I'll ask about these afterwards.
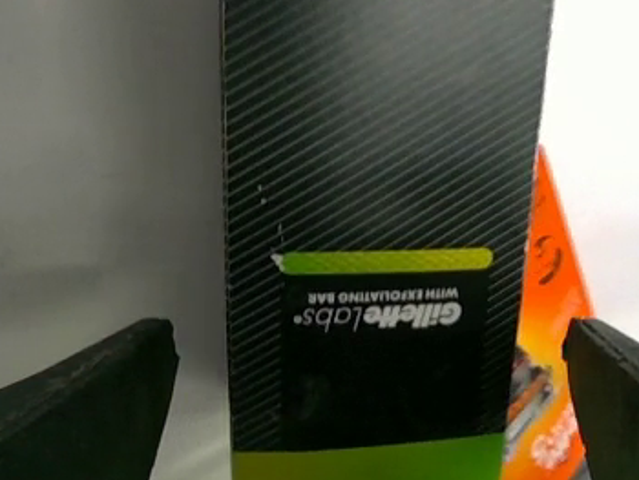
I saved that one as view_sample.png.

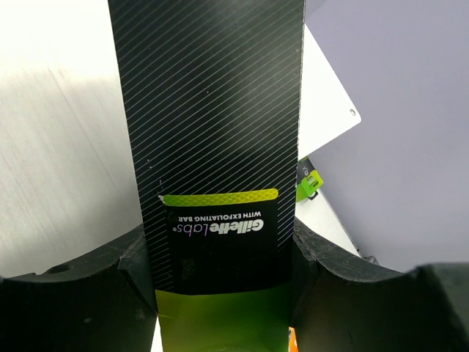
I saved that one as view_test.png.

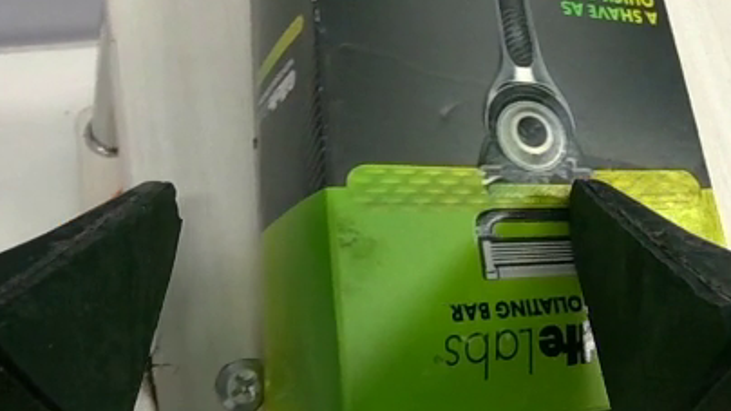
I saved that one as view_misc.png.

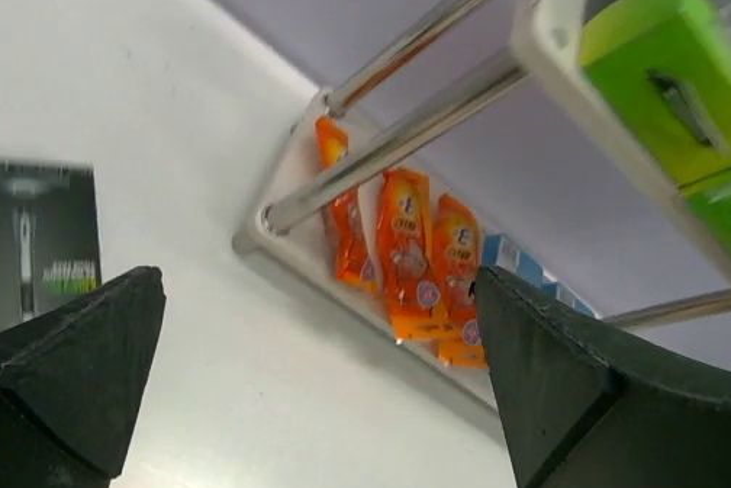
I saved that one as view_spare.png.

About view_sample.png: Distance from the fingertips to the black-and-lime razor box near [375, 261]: 3 centimeters.
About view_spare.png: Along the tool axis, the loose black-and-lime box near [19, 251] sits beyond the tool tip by 13 centimeters.
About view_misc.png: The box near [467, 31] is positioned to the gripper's right.
